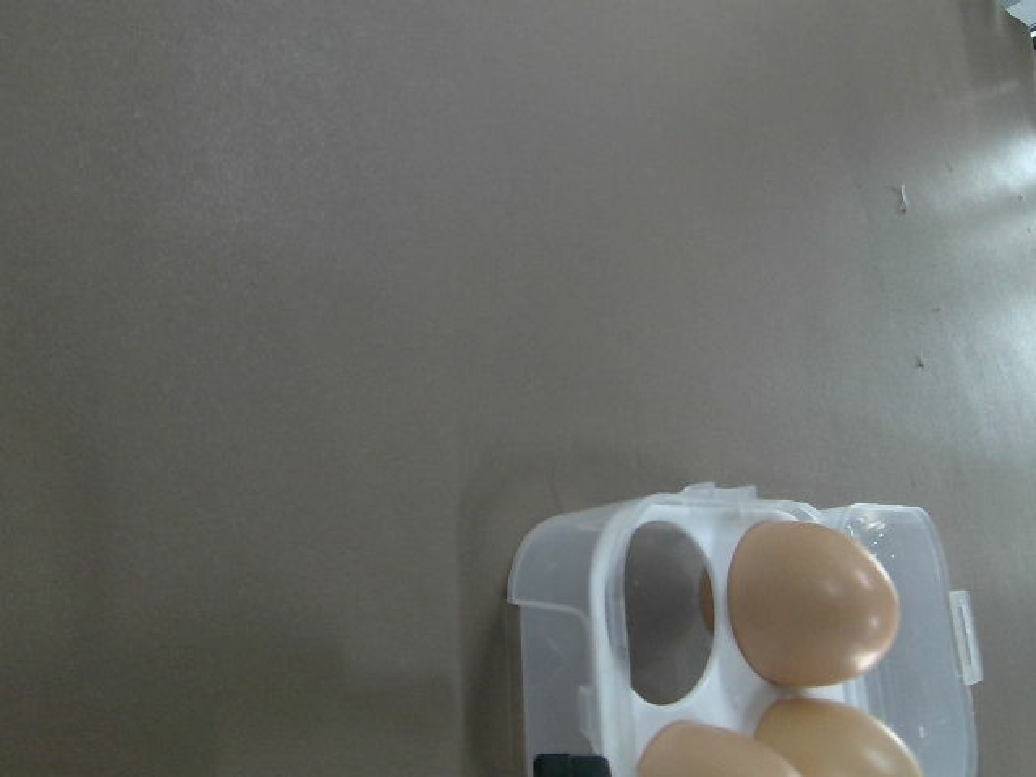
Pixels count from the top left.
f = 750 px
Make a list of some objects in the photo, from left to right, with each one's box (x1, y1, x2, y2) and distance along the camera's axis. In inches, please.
1. clear plastic egg container: [508, 484, 983, 777], 6.8 in
2. brown egg: [728, 521, 900, 686], 7.1 in
3. brown egg: [756, 699, 923, 777], 7.1 in

